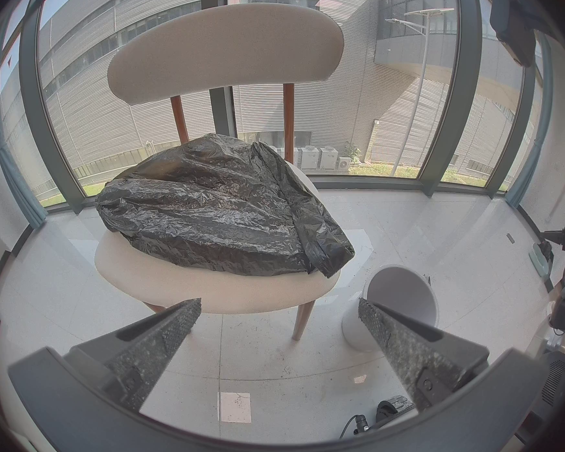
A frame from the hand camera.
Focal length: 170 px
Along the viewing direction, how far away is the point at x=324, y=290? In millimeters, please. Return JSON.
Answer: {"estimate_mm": 195}
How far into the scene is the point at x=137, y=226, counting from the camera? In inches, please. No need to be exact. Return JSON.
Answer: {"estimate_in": 6}
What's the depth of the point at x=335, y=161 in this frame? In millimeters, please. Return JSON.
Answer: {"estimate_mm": 1026}
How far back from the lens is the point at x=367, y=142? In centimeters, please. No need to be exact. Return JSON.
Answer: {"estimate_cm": 95}
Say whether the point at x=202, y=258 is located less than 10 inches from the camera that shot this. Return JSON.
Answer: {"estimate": true}
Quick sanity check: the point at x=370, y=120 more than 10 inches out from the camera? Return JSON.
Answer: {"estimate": true}
